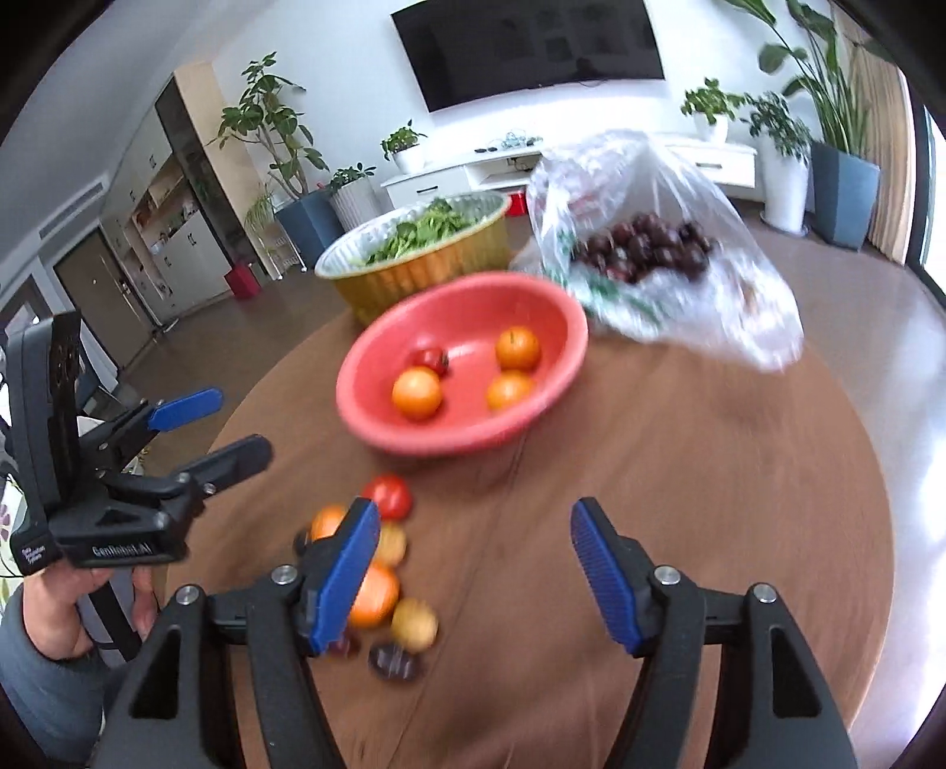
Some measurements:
Which is farther away in this picture, the orange at (415, 396) or the pink bowl at (461, 316)? pink bowl
What's the 3D distance the red tomato at (389, 492) to the pink bowl at (461, 316) in inches? 7.2
narrower than 0.7 inches, the orange at (415, 396)? Reply YES or NO. NO
